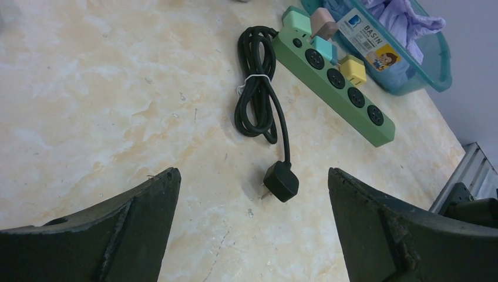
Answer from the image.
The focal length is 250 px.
(1) Would a gripper starting at the left edge of the image have less or more risk of hitting the yellow plug seen at 352,67 than one at the right edge?
Solution: less
(2) Which side of the yellow plug seen at 352,67 do I nudge, left or right, so it ends up farther from the middle of the image?
Solution: left
